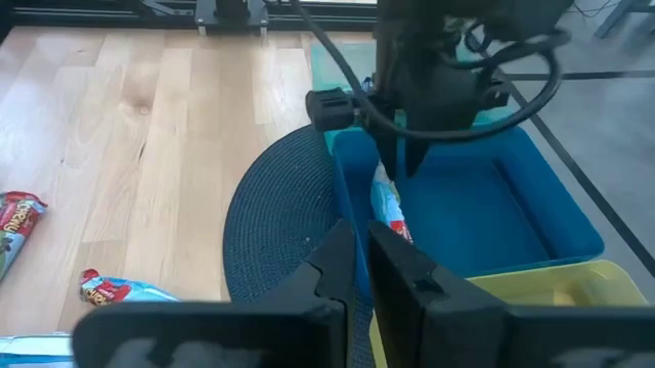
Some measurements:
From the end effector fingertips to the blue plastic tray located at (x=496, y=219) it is 39 cm.
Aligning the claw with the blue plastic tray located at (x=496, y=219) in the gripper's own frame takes 21 cm right and 14 cm down.
